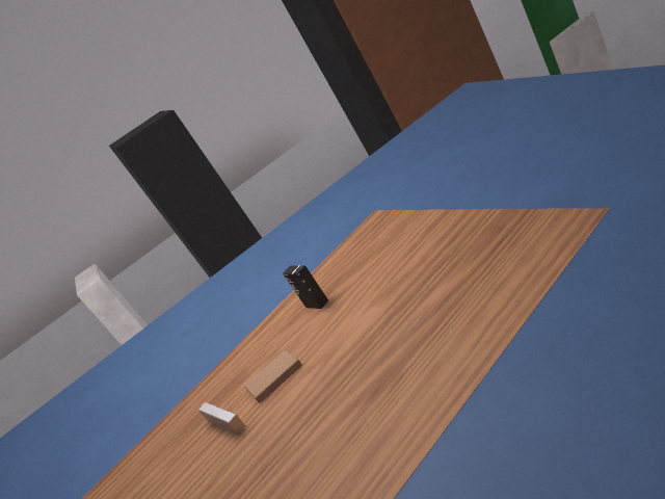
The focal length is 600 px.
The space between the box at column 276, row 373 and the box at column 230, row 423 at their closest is 2.7 cm.
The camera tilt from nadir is 66 degrees.
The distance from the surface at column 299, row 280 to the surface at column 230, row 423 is 17.8 cm.
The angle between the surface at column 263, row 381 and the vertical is 90 degrees.
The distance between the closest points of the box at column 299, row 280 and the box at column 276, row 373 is 7.1 cm.
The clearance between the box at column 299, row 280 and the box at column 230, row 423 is 16.0 cm.
